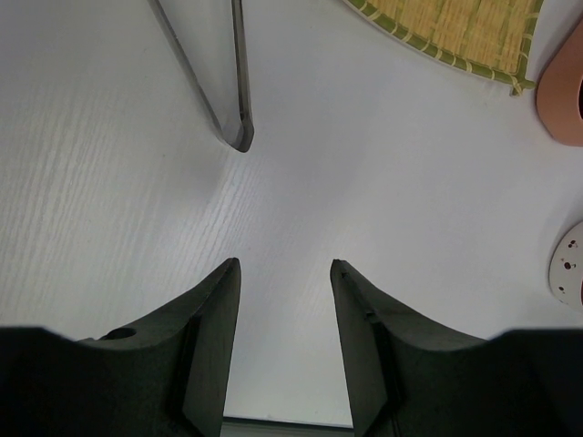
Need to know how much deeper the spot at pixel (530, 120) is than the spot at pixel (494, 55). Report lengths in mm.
Approx. 48 mm.
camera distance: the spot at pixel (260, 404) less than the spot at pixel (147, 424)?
No.
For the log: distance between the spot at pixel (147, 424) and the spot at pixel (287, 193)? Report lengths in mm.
Approx. 226 mm.
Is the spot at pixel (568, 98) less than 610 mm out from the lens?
Yes.
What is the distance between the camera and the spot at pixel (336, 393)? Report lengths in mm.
Approx. 352 mm.
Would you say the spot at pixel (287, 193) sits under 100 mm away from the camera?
No.
